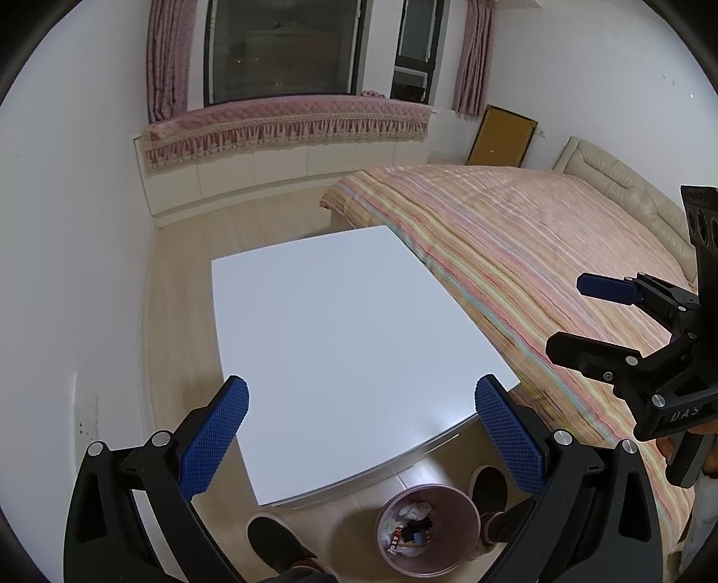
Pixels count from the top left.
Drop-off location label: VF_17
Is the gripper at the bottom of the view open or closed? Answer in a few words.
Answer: It is open
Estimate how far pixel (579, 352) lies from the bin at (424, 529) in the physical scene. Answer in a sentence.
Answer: Measured in 3D, the distance from the bin at (424, 529) to pixel (579, 352) is 681mm.
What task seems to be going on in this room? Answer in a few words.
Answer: Unclear; nothing is being handled
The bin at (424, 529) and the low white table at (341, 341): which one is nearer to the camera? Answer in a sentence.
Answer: Comparing how far the bin at (424, 529) and the low white table at (341, 341) are from the camera, the nearer is the low white table.
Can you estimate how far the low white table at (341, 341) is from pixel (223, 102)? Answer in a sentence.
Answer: The distance from pixel (223, 102) to the low white table at (341, 341) is 2248mm.
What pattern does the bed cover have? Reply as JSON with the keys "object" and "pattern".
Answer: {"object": "bed cover", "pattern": "stripes"}
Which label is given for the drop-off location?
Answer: The drop-off location label is VF_17.
